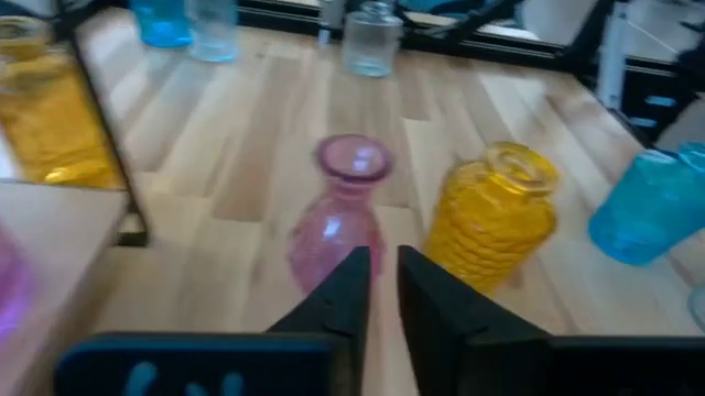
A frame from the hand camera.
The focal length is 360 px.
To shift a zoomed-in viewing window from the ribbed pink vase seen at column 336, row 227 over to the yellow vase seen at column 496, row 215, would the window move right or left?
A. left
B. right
B.
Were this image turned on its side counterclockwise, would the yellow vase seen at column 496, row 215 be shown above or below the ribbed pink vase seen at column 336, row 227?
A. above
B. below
A.
